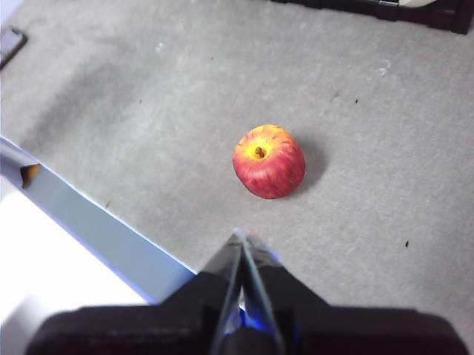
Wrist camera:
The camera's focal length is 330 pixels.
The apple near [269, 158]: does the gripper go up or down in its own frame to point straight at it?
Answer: It's down.
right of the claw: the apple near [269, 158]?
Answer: Yes.
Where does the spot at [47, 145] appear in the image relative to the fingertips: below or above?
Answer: The spot at [47, 145] appears above the fingertips in the image.
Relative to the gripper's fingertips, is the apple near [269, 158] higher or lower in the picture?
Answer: In the picture, the apple near [269, 158] appears higher than the gripper's fingertips.
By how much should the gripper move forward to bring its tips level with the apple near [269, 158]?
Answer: 7.3 inches more.
